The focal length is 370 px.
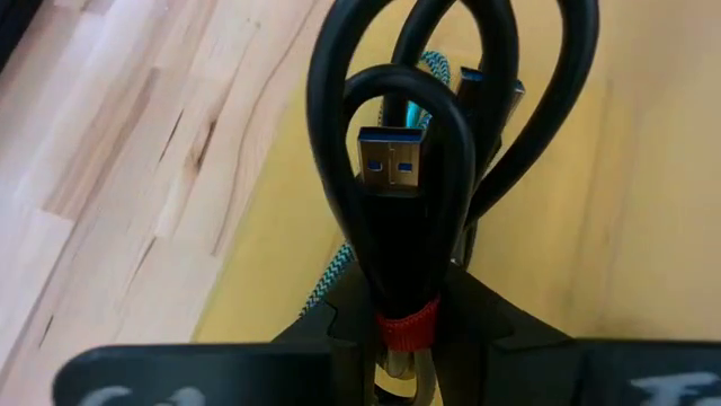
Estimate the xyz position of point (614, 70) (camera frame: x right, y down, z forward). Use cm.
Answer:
(11.4, -6.2, 16.4)

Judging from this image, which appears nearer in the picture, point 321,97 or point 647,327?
point 321,97

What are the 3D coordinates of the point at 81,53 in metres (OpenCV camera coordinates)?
(-0.166, -0.090, 0.211)

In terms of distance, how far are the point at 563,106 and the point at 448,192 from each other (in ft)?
0.10

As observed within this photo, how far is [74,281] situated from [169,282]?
5.1cm

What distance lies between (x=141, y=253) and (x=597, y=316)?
202 mm

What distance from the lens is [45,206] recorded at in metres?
0.19

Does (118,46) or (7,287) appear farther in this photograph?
(118,46)

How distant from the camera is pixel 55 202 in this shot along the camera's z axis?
188 millimetres

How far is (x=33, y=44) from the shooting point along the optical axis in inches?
8.57

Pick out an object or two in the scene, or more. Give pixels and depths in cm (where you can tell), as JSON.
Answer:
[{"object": "red tie", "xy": [407, 328]}, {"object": "teal cable", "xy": [328, 281]}, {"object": "blue-tongued USB plug", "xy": [392, 161], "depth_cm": 8.0}]

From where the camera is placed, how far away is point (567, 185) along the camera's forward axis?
6.07 inches

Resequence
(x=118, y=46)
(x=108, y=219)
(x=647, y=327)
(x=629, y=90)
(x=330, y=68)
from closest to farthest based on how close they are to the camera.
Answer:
(x=330, y=68) → (x=647, y=327) → (x=629, y=90) → (x=108, y=219) → (x=118, y=46)

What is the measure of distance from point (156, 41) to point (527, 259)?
0.742ft

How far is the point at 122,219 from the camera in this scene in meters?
0.18

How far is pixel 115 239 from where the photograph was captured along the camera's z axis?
17.8 centimetres

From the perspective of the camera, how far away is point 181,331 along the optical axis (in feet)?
0.53

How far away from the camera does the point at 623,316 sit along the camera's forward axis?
139 mm
